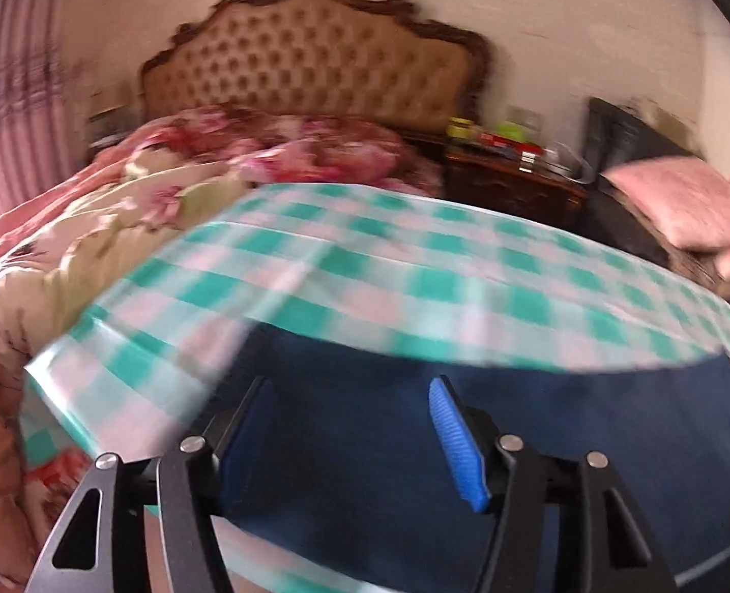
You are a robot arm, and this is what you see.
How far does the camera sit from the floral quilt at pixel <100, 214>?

around 46.9 centimeters

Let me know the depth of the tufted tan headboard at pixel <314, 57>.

around 122.8 centimeters

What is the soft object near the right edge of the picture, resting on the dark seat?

It is a pillow or cushion.

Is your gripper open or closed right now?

Your gripper is open, with a gap between its two fingers.

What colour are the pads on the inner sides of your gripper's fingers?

Blue

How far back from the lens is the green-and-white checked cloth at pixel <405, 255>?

around 41.9 centimeters

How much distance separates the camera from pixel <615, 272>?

around 42.9 centimeters

